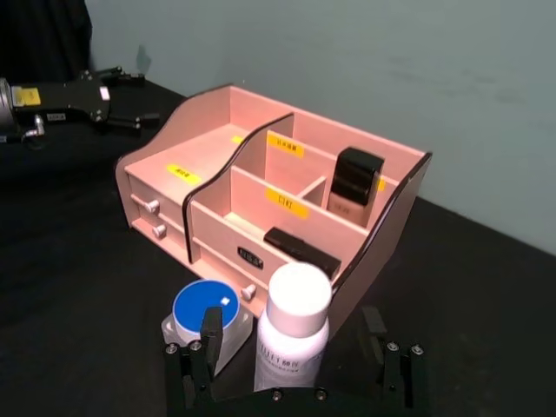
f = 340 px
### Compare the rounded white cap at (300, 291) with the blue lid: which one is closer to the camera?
The rounded white cap.

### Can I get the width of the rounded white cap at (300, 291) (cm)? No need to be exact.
3 cm.

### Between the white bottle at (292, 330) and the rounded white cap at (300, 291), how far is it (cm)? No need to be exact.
2 cm.

